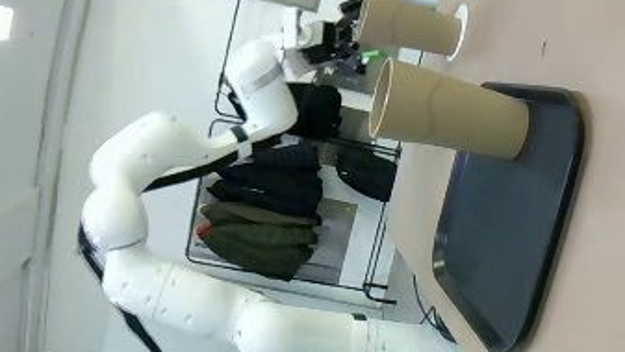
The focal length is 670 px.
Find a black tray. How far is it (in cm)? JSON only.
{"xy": [505, 208], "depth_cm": 71.6}
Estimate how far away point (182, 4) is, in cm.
408.9
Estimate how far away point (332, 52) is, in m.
1.196
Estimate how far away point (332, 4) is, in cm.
422.5
